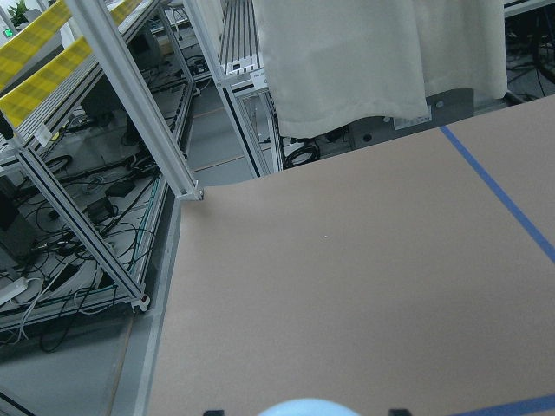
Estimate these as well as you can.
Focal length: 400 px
[request] What's the camera depth reading for the surface at <492, 288>? (in cm)
[reply] About 36.9 cm
[request] Estimate the distance from the camera to the surface at <397, 357>. (in cm)
[reply] About 34.7 cm
[request] How far is the surface at <501, 22> from where the picture was taken? (in cm)
[reply] About 97.4 cm
[request] How do the surface at <260, 297> and the surface at <326, 41> compare, which is closer to the camera?
[reply] The surface at <260, 297>
[request] What's the distance to the surface at <381, 318> from the camera position? (in cm)
[reply] About 37.9 cm
[request] Say whether the surface at <226, 42> is located less than 69 cm from the camera that shot this.
[reply] No
